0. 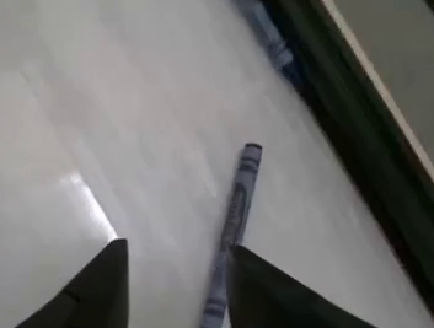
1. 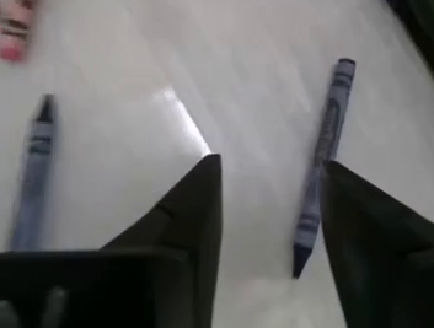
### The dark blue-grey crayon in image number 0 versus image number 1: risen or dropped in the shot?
Dropped.

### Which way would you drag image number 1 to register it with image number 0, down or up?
Down.

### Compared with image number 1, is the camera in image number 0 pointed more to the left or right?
Right.

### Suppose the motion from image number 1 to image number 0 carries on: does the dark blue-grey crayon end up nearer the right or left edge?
Left.

